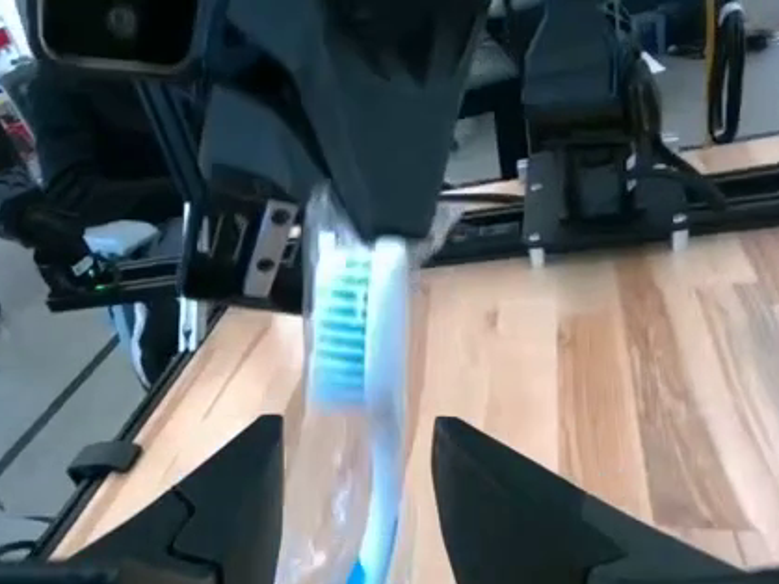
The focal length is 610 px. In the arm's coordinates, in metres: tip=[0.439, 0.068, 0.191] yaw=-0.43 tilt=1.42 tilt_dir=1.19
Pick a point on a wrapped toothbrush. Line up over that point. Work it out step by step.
Wrapped toothbrush: pixel (352, 467)
Going straight down, the gripper lands at: (359, 439)
Offset right in the picture ≈ -0.003 m
Offset up in the picture ≈ -0.001 m
Picture right, in the arm's axes = (cos(yaw), sin(yaw)) = (cos(-0.43), sin(-0.43)) = (0.909, -0.417)
Picture up, in the arm's axes = (-sin(yaw), cos(yaw)) = (0.417, 0.909)
Move = offset right × picture right + offset up × picture up = -0.003 × (0.909, -0.417) + (-0.001) × (0.417, 0.909) = (-0.003, 0.000) m
Target = tip + move = (0.439, 0.068) + (-0.003, 0.000) = (0.436, 0.068) m
Distance to move = √((-0.003)² + 0.000²) = 0.003 m
Lined up already (within 0.02 m)? 0.003 < 0.02, so yes
